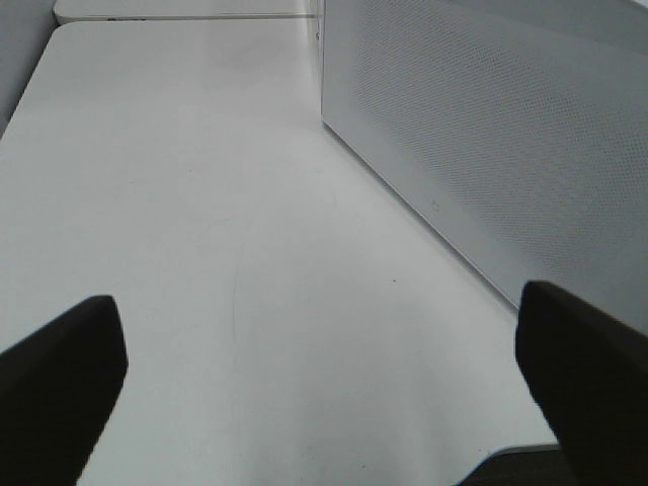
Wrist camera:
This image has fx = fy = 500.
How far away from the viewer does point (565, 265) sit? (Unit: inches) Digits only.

12.6

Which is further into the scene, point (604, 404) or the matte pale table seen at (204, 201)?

matte pale table seen at (204, 201)

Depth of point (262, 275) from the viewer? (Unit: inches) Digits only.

15.9

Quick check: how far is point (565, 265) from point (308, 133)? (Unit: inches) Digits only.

11.4

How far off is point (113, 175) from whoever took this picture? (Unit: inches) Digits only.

18.8

